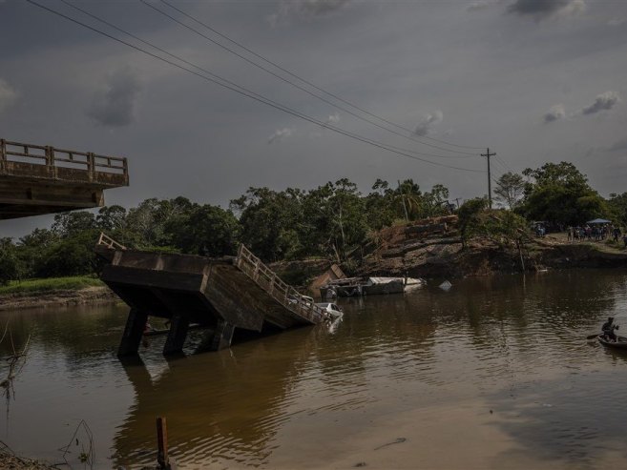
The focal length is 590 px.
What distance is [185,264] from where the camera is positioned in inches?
1011

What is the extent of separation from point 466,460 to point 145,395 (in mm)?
13013

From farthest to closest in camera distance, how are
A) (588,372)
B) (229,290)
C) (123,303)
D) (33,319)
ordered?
1. (123,303)
2. (33,319)
3. (229,290)
4. (588,372)

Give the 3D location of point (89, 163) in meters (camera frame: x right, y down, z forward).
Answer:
(-7.35, -2.35, 19.43)

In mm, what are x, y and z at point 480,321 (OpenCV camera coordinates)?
(9605, 4998, 34054)

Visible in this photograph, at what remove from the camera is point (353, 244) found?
2938 inches

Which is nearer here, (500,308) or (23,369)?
(23,369)

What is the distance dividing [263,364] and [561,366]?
1223 cm

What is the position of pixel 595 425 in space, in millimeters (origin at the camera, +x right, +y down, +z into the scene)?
(7188, 4858, 15064)

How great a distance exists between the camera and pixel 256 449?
15.4 m

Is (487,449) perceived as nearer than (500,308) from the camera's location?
Yes

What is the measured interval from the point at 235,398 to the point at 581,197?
67008mm

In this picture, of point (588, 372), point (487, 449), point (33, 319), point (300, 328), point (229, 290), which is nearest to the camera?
point (487, 449)

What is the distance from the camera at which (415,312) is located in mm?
41056

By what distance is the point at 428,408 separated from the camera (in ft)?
57.0

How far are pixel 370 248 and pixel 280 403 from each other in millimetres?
59440

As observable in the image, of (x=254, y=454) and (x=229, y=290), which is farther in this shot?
(x=229, y=290)

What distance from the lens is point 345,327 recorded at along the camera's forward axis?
36.2 meters

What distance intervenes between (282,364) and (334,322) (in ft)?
42.0

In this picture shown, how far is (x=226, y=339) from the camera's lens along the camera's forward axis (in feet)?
95.1

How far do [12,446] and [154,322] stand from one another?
29.8 meters

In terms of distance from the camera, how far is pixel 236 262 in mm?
26034

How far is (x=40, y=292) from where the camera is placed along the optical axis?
243ft
